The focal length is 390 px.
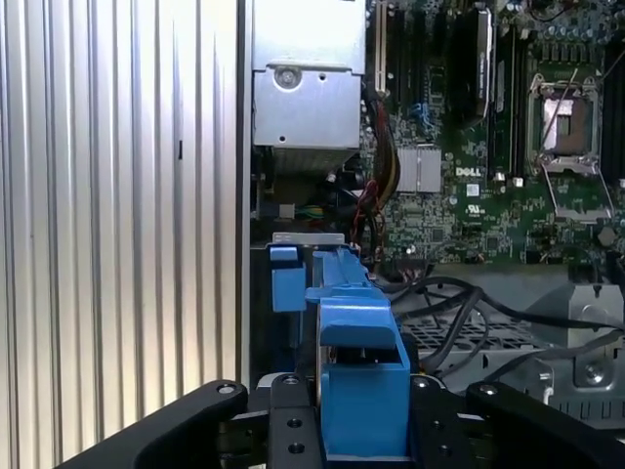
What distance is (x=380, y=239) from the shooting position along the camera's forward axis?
1.234ft

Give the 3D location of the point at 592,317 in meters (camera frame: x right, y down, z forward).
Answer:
(0.229, 0.063, 0.312)

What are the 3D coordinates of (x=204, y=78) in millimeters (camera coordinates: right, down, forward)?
(-107, -160, 383)

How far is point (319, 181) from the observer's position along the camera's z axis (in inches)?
14.09

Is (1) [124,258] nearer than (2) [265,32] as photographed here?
No

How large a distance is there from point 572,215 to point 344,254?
0.272 metres

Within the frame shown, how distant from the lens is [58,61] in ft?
1.194

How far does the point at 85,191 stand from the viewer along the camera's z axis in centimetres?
37.0

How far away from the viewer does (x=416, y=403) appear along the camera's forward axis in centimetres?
10.5

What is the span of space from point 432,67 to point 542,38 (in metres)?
0.118

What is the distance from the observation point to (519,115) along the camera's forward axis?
14.77 inches

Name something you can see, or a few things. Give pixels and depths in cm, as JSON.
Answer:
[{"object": "blue carrier", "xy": [357, 357], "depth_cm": 10.5}]

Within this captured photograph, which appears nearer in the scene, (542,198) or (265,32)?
(265,32)

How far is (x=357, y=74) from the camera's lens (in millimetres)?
226

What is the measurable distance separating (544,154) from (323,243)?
0.285 m

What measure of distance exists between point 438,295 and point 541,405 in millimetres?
303

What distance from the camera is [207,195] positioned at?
1.270 ft

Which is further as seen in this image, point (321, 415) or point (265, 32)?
point (265, 32)
